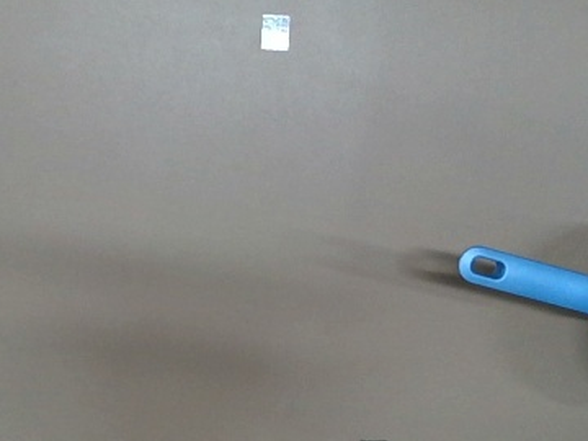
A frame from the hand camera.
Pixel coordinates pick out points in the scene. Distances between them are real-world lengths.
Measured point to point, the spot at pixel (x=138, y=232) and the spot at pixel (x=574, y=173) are 0.407 metres apart.
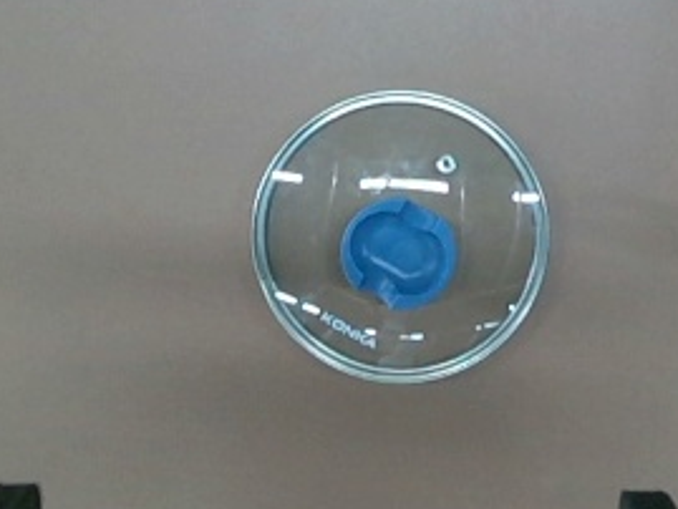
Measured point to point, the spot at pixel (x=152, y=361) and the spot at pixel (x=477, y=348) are 0.194 metres apart.
